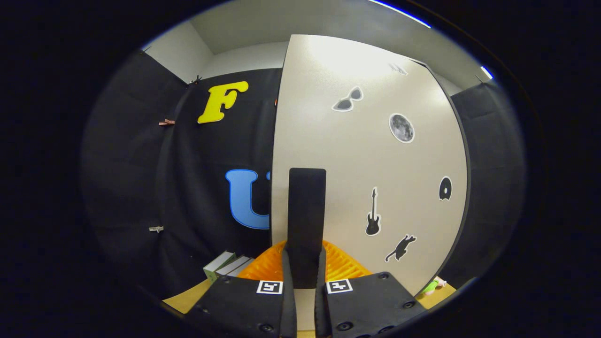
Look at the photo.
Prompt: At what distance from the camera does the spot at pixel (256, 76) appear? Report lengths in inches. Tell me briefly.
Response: 28.8 in.

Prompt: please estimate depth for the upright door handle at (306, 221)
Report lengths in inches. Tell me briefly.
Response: About 4.3 in.

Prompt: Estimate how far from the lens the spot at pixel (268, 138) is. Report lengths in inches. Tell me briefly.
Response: It's 27.1 in away.

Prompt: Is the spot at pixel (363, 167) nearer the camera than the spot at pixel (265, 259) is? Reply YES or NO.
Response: NO.

